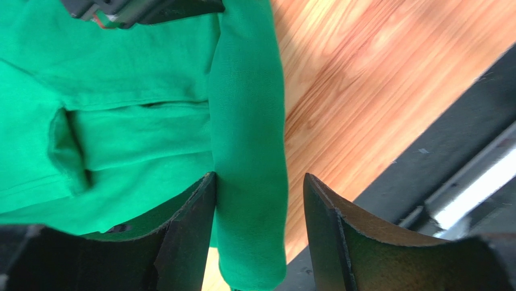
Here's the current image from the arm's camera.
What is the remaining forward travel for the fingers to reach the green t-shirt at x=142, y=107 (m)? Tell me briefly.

0.062m from the fingertips.

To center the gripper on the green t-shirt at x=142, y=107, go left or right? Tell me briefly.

Left.

